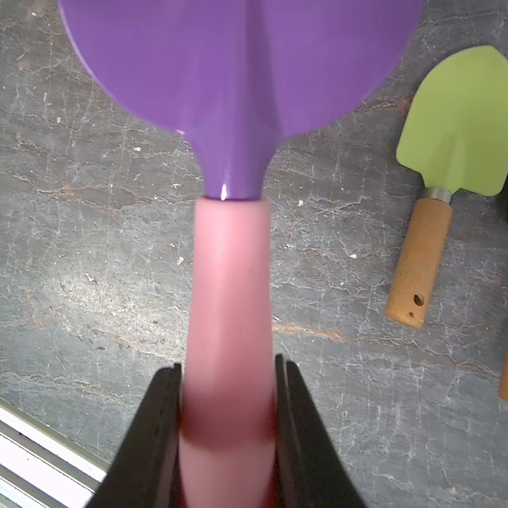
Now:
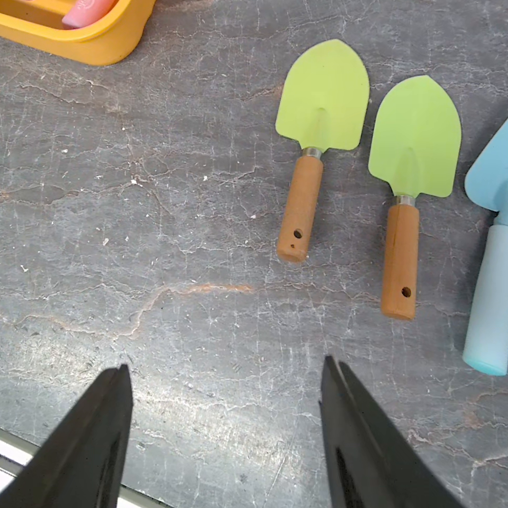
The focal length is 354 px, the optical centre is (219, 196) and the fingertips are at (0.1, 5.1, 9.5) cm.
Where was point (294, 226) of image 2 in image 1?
[415, 289]
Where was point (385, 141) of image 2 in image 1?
out of view
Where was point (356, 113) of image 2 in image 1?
[503, 151]
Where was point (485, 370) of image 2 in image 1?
out of view
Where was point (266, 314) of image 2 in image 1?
[355, 366]
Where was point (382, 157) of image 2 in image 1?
out of view
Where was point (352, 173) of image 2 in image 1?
[481, 221]
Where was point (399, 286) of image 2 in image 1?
out of view
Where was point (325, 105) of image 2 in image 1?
[463, 134]
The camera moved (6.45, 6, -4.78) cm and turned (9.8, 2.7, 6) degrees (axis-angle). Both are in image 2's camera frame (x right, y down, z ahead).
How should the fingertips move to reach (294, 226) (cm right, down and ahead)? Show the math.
In image 1: (415, 289)
Lens distortion: small
Corrected for the turn = (415, 289) rotated by (-9.8, -2.7, -6) degrees = (416, 332)
Disparity in x = 416 - 294 = 122 px
Pixels from centre = 416 - 219 = 197 px
Depth = (focal length * move right - pixels from centre * move ahead) / disparity = (354 * 6.45 - 197 * (-4.78)) / 122 = (2283.3 - (-941.66)) / 122 = 3224.96 / 122 = 26.4 cm
Right of the camera = (x - centre x) * depth / focal length = (294 - 219) * 26.4 / 354 = 5.6 cm
Down from the camera = (y - centre y) * depth / focal length = (226 - 196) * 26.4 / 354 = 2.2 cm
From the fingertips = (right, down, depth) - fingertips = (5.6, 2.2, 26.4) - (0.1, 5.1, 9.5) = (5.5, -2.9, 16.9) cm
Between the fingers? no
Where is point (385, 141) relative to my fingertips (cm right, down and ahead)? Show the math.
In image 1: out of view, so can't triangulate
Depth by eye: about 29.8 cm
Right of the camera: about 14.0 cm
Down from the camera: about -4.3 cm
From the fingertips = (right, down, depth) - fingertips = (14.0, -4.3, 29.8) - (0.1, 5.1, 9.5) = (13.9, -9.4, 20.3) cm
Between the fingers? no
